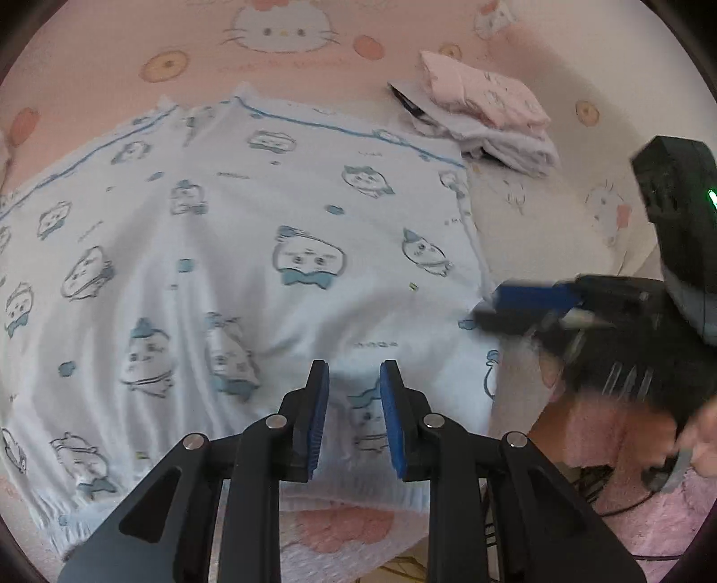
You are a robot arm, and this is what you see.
At what distance from the camera does the bed sheet seen at (x=287, y=67) appear in cm?
29.1
distance from camera to the garment seen at (x=251, y=251) in cm?
15.8
Looking at this photo, what's the depth of pixel (x=345, y=153) in cm?
22.3
what is distance of pixel (x=399, y=352) to the camera
Use cm.
15.4
